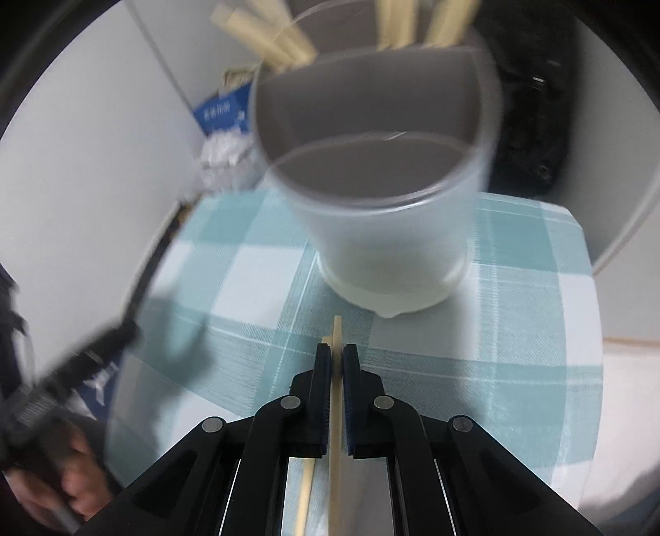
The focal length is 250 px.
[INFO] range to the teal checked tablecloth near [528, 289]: 15.0cm
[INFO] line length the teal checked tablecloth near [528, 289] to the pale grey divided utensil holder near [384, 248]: 13.0cm
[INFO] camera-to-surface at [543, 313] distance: 13.8cm
